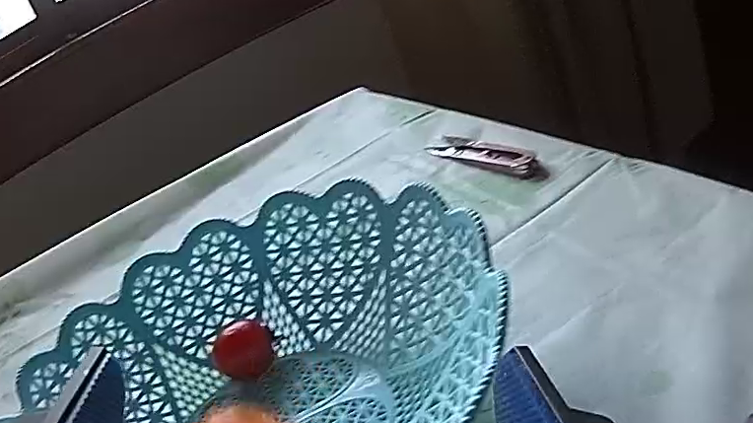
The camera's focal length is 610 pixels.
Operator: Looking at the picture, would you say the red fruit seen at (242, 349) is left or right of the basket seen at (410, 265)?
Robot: Left
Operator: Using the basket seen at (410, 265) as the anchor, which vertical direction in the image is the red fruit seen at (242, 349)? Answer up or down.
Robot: Down
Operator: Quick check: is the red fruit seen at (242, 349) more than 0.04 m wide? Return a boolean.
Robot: False
